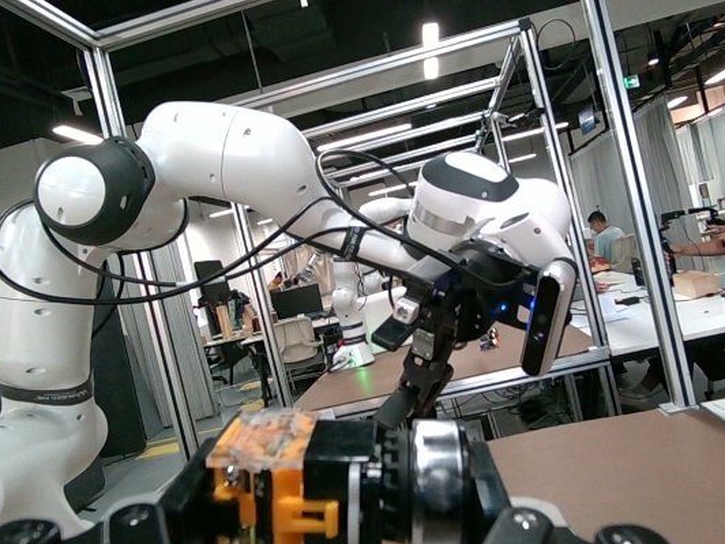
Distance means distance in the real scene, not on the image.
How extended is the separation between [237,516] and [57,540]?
0.04m

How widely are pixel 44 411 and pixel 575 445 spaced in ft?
3.19

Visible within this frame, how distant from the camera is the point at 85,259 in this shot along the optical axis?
1.910 feet

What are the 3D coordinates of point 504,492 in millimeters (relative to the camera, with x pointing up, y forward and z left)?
(-53, 125, -34)

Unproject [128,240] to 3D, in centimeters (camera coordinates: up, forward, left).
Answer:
(3.3, 57.2, 24.9)

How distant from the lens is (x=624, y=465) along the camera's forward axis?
0.95m

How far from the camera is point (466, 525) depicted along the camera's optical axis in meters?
0.13

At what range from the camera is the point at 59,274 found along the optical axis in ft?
1.90

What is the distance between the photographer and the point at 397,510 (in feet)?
0.43

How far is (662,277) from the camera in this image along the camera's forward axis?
3.815 feet

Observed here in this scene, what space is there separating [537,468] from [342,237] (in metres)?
0.74

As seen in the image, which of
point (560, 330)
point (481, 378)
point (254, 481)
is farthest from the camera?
point (481, 378)

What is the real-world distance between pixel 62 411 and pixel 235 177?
0.35 meters

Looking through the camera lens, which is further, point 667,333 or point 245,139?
point 667,333

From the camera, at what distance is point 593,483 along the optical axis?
0.92 metres

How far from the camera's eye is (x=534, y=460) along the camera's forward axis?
3.521 ft

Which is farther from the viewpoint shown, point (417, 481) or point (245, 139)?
point (245, 139)

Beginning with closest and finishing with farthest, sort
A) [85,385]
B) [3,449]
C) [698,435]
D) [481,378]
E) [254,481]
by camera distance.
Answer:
[254,481] < [3,449] < [85,385] < [698,435] < [481,378]

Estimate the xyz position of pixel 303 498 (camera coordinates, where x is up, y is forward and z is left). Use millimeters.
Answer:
(-55, 128, 14)

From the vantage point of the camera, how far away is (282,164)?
521 millimetres

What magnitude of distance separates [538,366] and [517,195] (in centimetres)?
15.5

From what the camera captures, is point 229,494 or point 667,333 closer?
point 229,494
